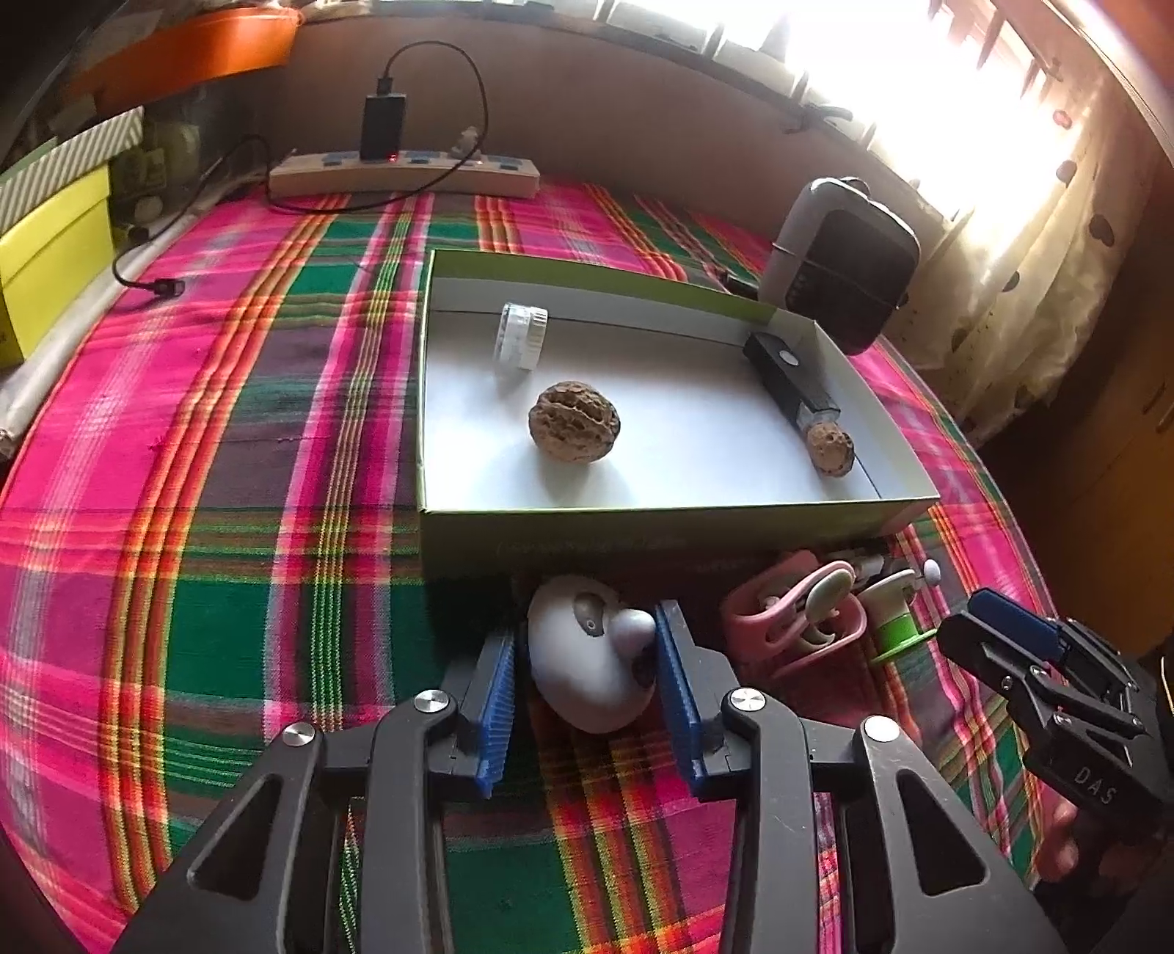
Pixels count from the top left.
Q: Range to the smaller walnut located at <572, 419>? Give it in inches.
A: Maybe 5.7in.
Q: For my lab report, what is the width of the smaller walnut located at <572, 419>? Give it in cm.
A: My estimate is 3.0cm.
